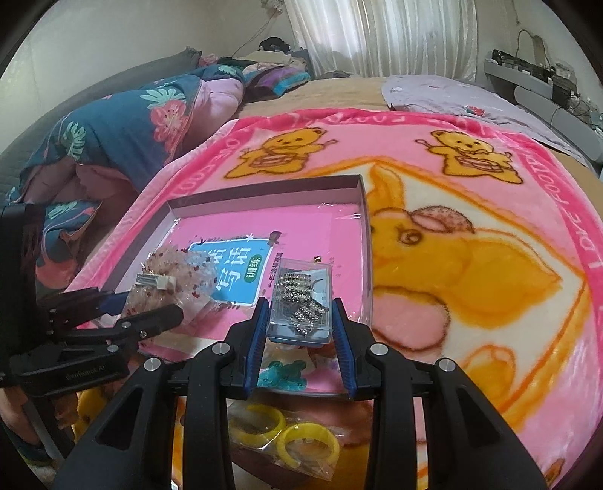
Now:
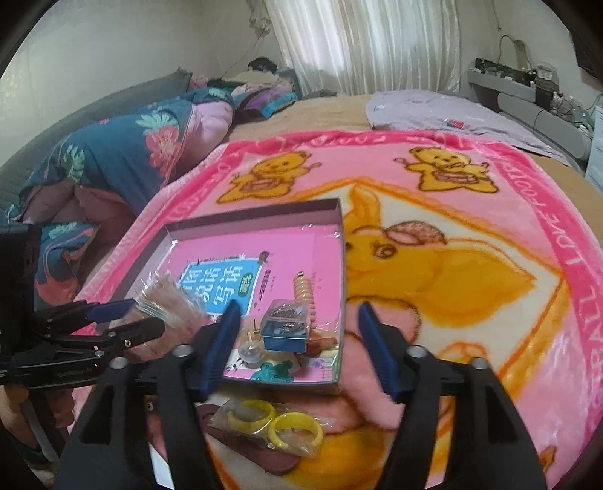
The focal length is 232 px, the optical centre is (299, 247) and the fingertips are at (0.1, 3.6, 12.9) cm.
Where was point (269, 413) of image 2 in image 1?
[278, 422]
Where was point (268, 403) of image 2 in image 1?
[277, 411]
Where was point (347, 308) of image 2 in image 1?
[374, 301]
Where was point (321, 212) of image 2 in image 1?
[339, 190]
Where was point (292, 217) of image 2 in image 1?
[307, 195]
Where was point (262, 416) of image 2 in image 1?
[269, 427]
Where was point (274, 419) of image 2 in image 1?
[284, 431]
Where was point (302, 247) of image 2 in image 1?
[317, 228]
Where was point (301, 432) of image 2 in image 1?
[314, 444]
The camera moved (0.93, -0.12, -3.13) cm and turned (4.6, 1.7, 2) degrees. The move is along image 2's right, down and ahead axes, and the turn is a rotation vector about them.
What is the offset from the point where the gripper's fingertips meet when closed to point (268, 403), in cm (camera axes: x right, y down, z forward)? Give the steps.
Same point in image 1: (277, 411)
Lens distortion: significant, but it mostly cancels in the depth
With the camera's turn undone = (277, 411) rotated by (-4.6, -1.7, -2) degrees = (275, 442)
Shift in y = 442 - 403 = 39 px
Pixels from centre = 442 - 247 = 195 px
Depth = (focal length * move down - pixels from centre * move ahead) / shift = (232 * (-0.12) - 195 * (-3.13)) / 39 = (-27.84 - (-610.35)) / 39 = 582.51 / 39 = 14.9 cm
Right of the camera ≈ -2.4 cm
Down from the camera ≈ 12.1 cm
Offset = (right, down, depth) - fingertips = (-2.4, 12.1, 14.9) - (0.1, 3.6, 12.9) = (-2.5, 8.5, 2.0) cm
If I closed now, would that point be between the fingertips? no
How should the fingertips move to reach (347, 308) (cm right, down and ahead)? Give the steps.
Same point in image 1: (374, 301)
Lens distortion: too large to triangulate
Estimated depth ≈ 21.6 cm
Right of the camera ≈ 4.7 cm
Down from the camera ≈ 5.9 cm
Offset = (right, down, depth) - fingertips = (4.7, 5.9, 21.6) - (0.1, 3.6, 12.9) = (4.6, 2.3, 8.7) cm
If I closed now, would that point be between the fingertips? no
